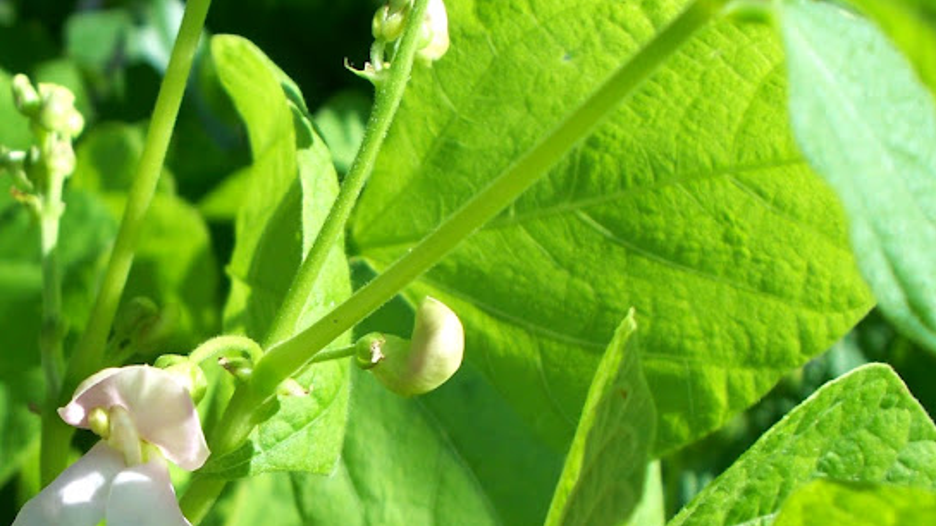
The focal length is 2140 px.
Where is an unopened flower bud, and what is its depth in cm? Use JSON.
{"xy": [417, 351], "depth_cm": 22.8}
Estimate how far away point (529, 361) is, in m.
0.279
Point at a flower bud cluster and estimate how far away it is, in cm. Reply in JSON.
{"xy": [400, 21], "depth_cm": 24.7}
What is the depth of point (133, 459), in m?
0.226
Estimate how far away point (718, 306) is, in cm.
26.7
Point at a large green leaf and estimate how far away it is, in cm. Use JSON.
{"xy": [615, 201], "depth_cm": 26.9}
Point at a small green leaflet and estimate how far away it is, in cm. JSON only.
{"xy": [277, 256], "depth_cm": 27.4}
